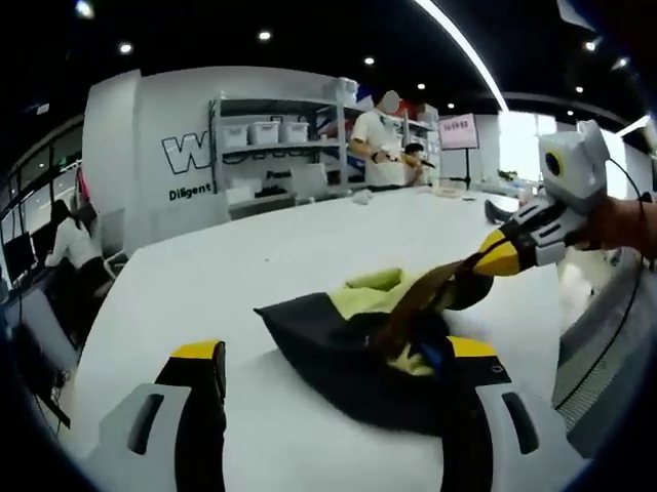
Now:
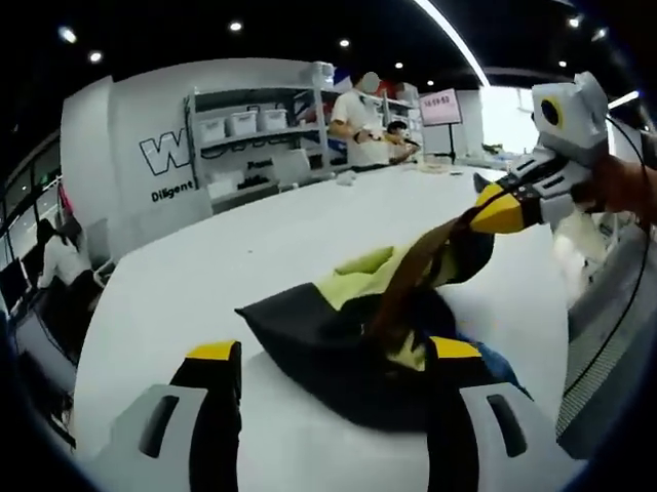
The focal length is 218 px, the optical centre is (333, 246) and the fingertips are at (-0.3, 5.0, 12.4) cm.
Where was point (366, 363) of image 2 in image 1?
[369, 367]
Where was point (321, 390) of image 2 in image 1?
[329, 389]
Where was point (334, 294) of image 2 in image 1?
[344, 305]
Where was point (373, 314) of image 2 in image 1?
[380, 326]
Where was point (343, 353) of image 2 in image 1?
[350, 356]
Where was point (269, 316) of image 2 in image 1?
[286, 317]
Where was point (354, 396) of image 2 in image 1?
[358, 396]
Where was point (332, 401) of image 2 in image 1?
[337, 399]
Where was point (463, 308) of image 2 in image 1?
[462, 328]
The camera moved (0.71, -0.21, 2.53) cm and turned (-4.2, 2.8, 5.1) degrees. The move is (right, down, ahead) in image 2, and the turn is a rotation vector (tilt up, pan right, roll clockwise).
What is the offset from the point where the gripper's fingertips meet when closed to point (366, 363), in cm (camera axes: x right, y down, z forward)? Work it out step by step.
Match in image 1: (369, 367)
Lens distortion: too large to triangulate
Depth ≈ 16.1 cm
Right of the camera ≈ 2.8 cm
Down from the camera ≈ 9.8 cm
Offset = (right, down, depth) − fingertips = (2.8, 9.8, 16.1) − (-0.3, 5.0, 12.4) = (3.1, 4.8, 3.7) cm
If I closed now, would that point be between the fingertips? no
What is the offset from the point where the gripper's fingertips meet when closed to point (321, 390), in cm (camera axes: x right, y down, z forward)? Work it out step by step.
Match in image 1: (329, 389)
Lens distortion: noticeable, but triangulation still works here
With the camera's turn undone = (329, 389) rotated by (4.2, -2.8, -5.1) degrees = (330, 368)
Disparity in y = 368 − 390 = -22 px
Pixels from centre = 368 − 246 = 122 px
Depth = (focal length × move down − pixels from centre × move ahead) / disparity = (218 × (-0.21) − 122 × 2.53) / (-22) = (-45.78 − 308.66) / (-22) = -354.44 / (-22) = 16.1 cm
Right of the camera ≈ -1.0 cm
Down from the camera ≈ 12.6 cm
Offset = (right, down, depth) − fingertips = (-1.0, 12.6, 16.1) − (-0.3, 5.0, 12.4) = (-0.7, 7.6, 3.7) cm
If I closed now, would that point be between the fingertips? no
